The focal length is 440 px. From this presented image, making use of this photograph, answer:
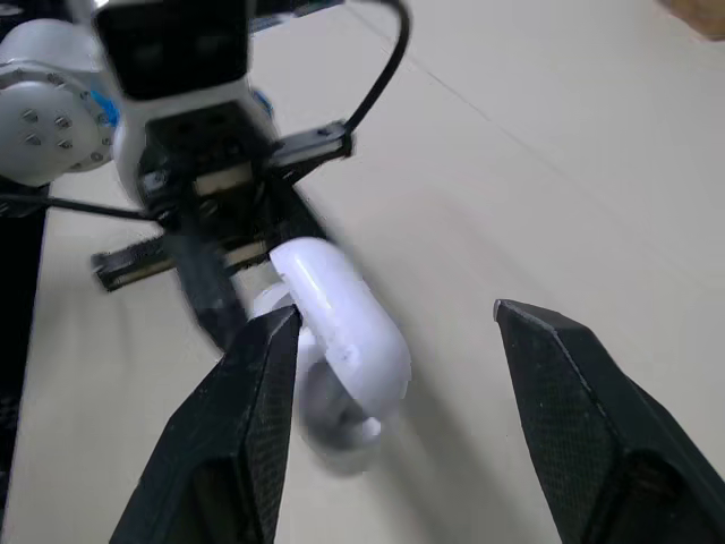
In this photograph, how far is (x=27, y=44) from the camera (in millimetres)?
201

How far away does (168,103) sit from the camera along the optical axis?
0.458 ft

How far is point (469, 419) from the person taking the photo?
0.703ft

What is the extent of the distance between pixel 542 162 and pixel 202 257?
0.275 m

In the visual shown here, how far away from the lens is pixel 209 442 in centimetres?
6.1

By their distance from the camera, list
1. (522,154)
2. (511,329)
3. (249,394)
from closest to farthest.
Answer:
(249,394)
(511,329)
(522,154)

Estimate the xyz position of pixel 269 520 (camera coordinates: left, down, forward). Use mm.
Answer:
(15, 39, 69)

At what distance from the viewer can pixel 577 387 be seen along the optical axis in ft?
0.221

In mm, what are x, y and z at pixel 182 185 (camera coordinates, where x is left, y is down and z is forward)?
(64, -31, 155)

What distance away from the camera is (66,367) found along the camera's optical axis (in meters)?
0.279

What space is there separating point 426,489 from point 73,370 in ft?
0.754

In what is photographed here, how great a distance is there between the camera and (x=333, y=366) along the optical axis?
0.091m

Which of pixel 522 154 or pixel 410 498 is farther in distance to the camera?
pixel 522 154

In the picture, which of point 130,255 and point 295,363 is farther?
point 130,255

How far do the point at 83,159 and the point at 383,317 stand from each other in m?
0.213

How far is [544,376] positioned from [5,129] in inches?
9.97

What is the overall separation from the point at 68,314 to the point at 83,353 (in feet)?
0.135

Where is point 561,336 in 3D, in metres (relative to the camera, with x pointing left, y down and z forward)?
(-0.034, 0.011, 0.075)

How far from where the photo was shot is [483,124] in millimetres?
374

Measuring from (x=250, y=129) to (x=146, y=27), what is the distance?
0.048m

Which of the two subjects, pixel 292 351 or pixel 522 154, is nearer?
pixel 292 351

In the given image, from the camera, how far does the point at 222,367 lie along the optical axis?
0.073 m

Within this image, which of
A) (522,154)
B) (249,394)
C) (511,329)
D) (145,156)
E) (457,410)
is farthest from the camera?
(522,154)
